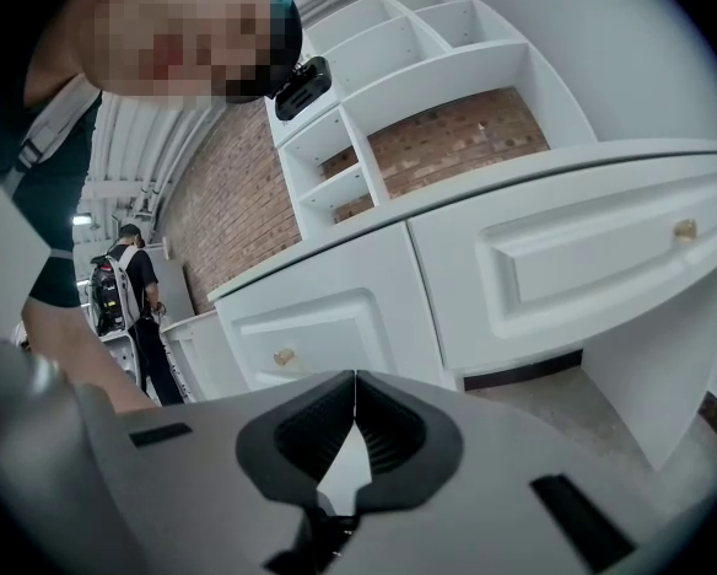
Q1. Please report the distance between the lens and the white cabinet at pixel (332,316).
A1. I'd estimate 20.6 centimetres.

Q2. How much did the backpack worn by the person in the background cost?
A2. The photo can't show what the backpack cost.

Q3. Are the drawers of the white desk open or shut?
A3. Shut

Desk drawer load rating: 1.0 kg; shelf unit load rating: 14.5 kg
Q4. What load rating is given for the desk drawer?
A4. The desk drawer's load rating is given as 1.0 kg.

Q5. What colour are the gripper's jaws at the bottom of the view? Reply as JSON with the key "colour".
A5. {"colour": "black"}

